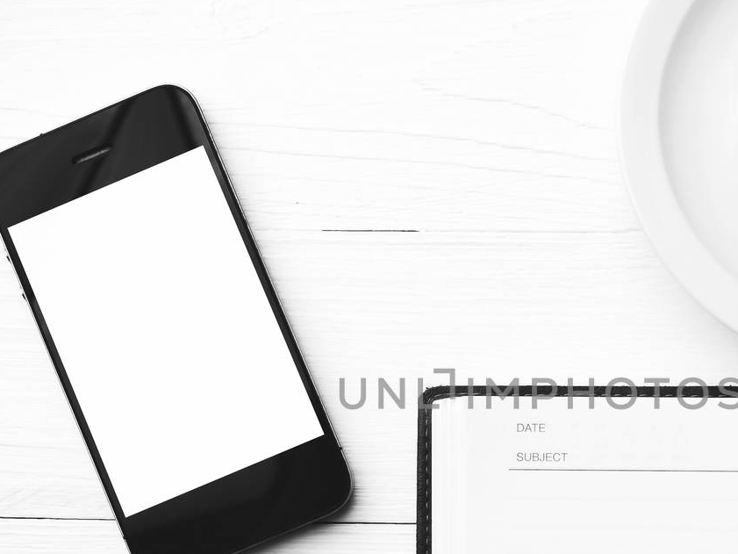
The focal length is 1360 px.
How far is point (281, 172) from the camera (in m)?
0.364
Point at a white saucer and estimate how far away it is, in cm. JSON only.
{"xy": [734, 191], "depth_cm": 33.4}
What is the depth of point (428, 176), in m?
0.364
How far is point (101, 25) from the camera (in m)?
0.369
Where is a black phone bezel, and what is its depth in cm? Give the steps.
Location: (247, 486)
Opposite edges: (79, 119), (252, 541)
Size in pixels = sqrt((252 - 79)^2 + (541 - 119)^2) = 456 px
Physical size ≈ 11.9 cm
Distance from the camera = focal length * physical size / size in pixels = 1360 * 11.9 / 456 = 35.5 cm
